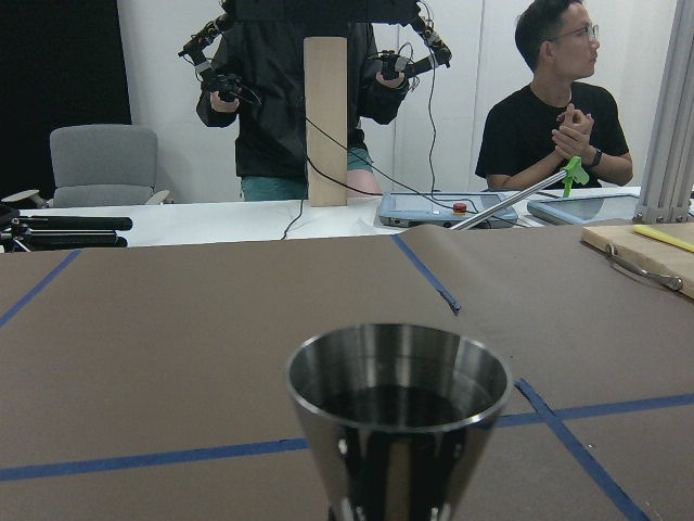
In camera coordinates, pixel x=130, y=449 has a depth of 29.0 cm.
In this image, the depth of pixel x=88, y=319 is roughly 44.8 cm.
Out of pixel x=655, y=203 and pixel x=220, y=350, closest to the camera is pixel x=220, y=350.
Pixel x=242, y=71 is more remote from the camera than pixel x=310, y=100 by 35.5 cm.
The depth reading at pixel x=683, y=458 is 28.2 cm.
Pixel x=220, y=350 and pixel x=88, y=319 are 14.1 cm apart.
